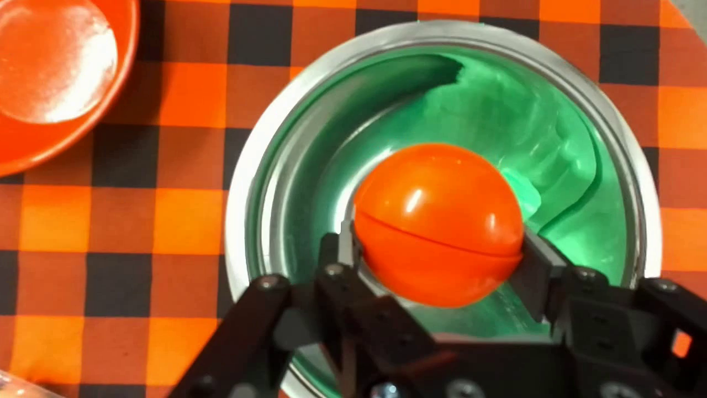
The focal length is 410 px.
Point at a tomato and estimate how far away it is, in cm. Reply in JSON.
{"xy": [439, 221], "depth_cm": 14.1}
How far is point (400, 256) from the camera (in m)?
0.145
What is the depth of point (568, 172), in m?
0.214
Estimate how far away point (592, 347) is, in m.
0.086
